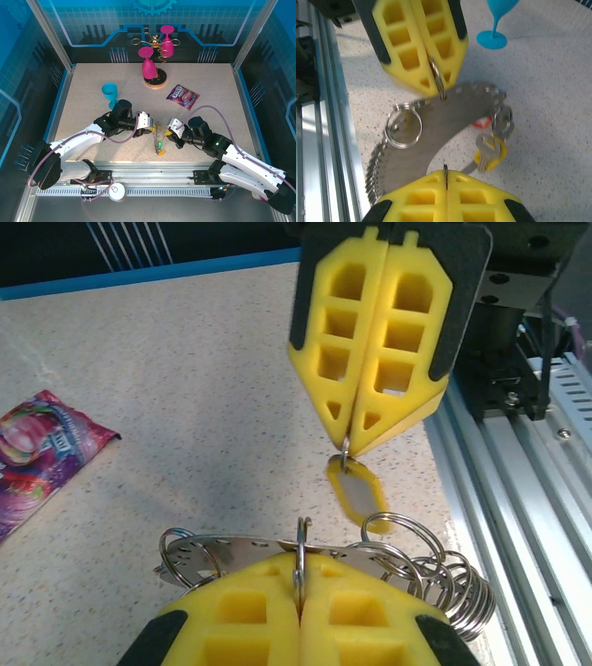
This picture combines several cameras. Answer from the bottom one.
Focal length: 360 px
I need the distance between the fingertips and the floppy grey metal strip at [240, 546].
2.1 cm.
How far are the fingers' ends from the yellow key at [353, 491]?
Around 4.6 cm, I'd say.
